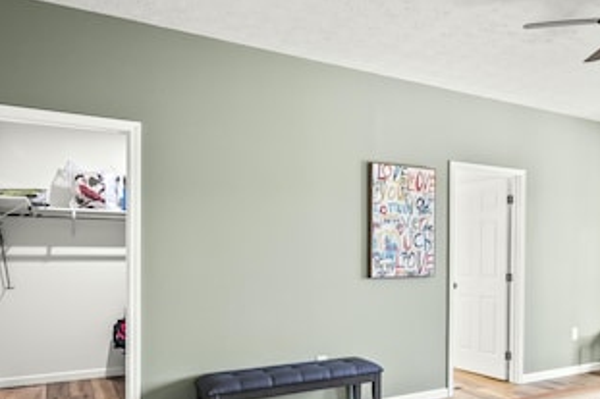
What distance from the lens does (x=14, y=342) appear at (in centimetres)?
563

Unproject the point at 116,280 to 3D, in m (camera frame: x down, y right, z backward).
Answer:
(0.84, -1.78, -6.03)

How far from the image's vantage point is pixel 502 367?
203 inches

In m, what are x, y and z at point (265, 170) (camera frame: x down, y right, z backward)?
(-0.19, -0.21, -4.09)

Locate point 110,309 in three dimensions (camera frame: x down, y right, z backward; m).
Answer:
(1.12, -1.82, -5.97)

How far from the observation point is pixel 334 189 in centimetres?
431

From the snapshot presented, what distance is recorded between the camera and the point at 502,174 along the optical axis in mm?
5090

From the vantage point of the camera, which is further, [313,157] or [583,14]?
[313,157]

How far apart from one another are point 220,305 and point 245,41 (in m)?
1.78

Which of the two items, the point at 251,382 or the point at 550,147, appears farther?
the point at 550,147

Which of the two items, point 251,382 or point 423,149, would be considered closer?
point 251,382

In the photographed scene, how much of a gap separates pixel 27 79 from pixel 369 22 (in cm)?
196

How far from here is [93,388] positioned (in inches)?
214

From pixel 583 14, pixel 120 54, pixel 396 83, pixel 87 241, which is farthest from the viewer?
pixel 87 241

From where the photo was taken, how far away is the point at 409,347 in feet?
14.8

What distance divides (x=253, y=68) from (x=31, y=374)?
12.1 ft

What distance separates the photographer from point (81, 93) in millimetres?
3677

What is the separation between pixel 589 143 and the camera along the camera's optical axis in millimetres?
5548

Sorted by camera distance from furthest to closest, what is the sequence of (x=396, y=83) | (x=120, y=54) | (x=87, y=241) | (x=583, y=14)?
(x=87, y=241), (x=396, y=83), (x=120, y=54), (x=583, y=14)

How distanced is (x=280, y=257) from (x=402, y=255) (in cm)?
102

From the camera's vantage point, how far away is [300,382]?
3.65 m

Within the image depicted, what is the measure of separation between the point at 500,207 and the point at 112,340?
4.04m

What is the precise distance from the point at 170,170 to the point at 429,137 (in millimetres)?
2095
